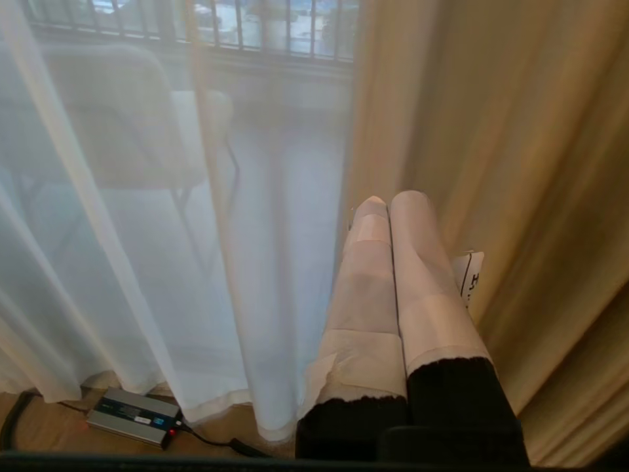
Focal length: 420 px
1. The surface at (222, 160) from the surface at (270, 365), distance, in centimeters? Roughly is fine. Tell me briefly.
47 centimetres or so.
2. What's the camera depth reading for the surface at (92, 88), in centimeters? Roughly is fine. Tell me briefly.
57 centimetres.
3. distance camera the surface at (263, 387)
Report lengths in centimeters. Roughly is fine. Tell me briefly.
Close to 93 centimetres.
4. Which is more close to camera, the surface at (143, 381) or the surface at (294, 273)? Tell me briefly.
The surface at (294, 273) is nearer the lens.
5. I'd like the distance from the camera to the surface at (119, 427). Report lengths in centimeters. Roughly is fine. Tell me briefly.
Roughly 113 centimetres from the viewpoint.
